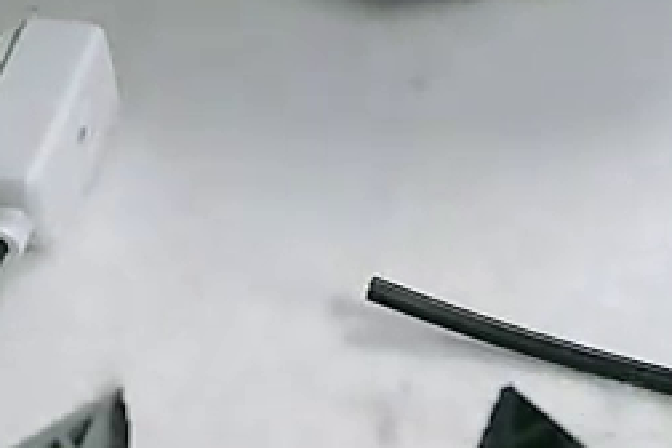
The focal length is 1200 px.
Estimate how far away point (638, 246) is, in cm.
25.6
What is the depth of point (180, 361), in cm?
24.5
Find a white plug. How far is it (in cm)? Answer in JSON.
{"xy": [49, 118], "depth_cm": 24.9}
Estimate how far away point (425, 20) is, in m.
0.294
